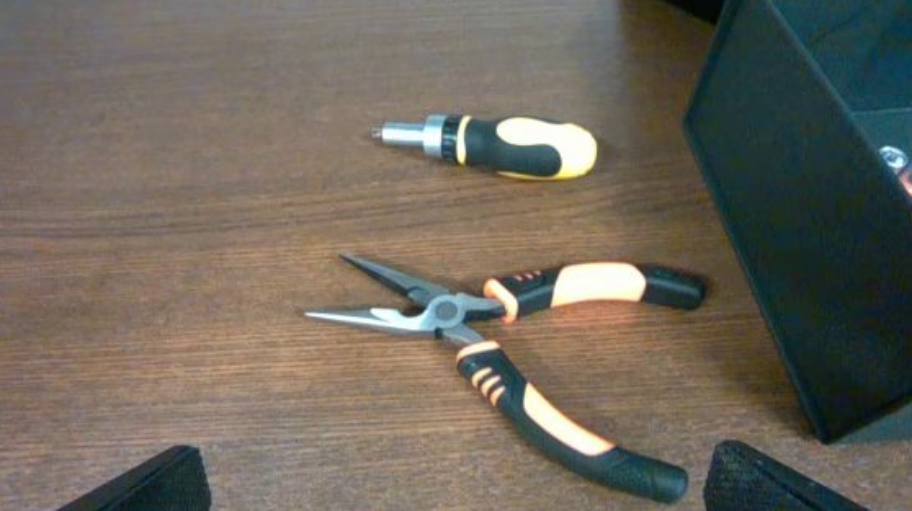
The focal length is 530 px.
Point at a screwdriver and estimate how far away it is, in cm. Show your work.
Location: (530, 147)
Opposite edges: (387, 144), (595, 149)
Apparent size = √((595 - 387)² + (149 - 144)²) = 208 px
Physical size ≈ 10.8 cm
Distance = focal length · physical size / apparent size = 530 · 10.8 / 208 = 27.5 cm
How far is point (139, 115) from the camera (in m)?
0.314
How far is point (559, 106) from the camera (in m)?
0.306
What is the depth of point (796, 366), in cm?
20.9
